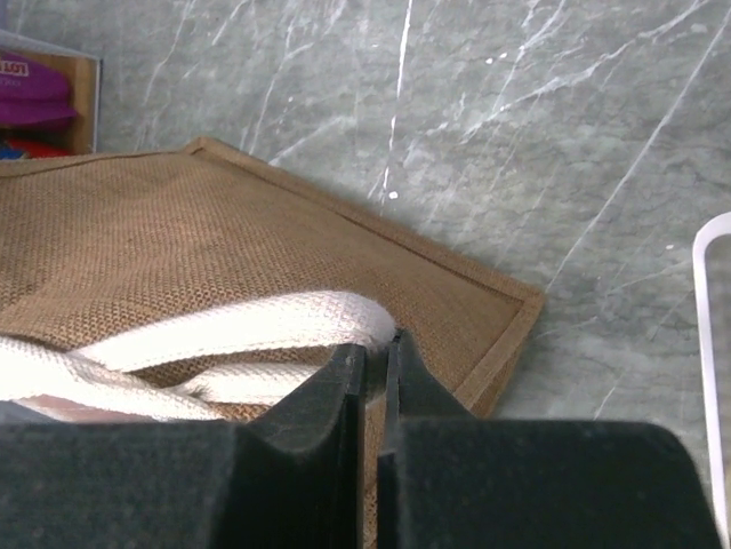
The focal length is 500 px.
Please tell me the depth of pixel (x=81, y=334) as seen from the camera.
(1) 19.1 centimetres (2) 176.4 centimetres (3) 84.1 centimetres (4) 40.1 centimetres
1

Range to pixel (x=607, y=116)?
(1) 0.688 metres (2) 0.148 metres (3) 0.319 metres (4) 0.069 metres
3

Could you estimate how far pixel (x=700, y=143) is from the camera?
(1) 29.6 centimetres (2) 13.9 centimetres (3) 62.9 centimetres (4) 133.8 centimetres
1

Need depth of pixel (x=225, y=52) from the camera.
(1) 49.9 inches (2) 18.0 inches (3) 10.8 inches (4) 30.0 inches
2

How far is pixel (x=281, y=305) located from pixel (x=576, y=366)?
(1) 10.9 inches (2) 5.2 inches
1

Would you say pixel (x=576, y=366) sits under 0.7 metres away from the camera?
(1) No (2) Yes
2

